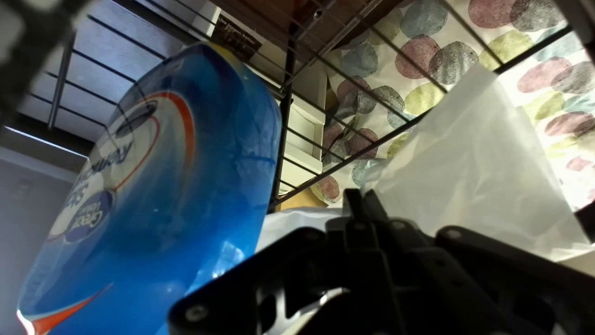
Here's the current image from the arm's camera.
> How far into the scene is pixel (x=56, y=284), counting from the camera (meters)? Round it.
0.12 meters.
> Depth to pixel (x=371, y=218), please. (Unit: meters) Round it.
0.14 meters.
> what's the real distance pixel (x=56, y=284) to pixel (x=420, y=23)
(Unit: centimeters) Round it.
108 centimeters.
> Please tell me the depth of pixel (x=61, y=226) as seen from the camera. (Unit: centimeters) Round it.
15 centimeters.
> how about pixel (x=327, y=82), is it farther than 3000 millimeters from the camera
Nope.
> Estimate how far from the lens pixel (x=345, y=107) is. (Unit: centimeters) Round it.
122 centimeters.
